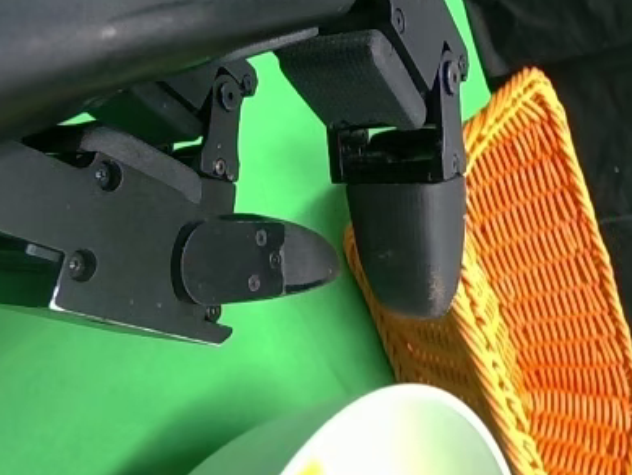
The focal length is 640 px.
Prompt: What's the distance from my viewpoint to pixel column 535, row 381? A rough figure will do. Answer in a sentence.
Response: Measured from the camera, pixel column 535, row 381 is 19 inches away.

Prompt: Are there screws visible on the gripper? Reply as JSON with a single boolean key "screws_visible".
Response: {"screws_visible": true}

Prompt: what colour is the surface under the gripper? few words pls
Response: bright green

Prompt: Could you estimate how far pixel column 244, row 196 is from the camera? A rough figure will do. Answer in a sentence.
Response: The estimated depth of pixel column 244, row 196 from the camera is 12 inches.

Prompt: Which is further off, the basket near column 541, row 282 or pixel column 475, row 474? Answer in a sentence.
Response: Comparing the basket near column 541, row 282 with pixel column 475, row 474, the object at greater depth is the basket near column 541, row 282.

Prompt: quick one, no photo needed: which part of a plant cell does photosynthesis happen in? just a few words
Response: the chloroplasts

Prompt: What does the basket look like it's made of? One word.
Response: Wicker

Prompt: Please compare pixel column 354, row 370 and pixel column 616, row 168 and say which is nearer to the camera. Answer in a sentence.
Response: Of pixel column 354, row 370 and pixel column 616, row 168, nearest the camera position is pixel column 354, row 370.

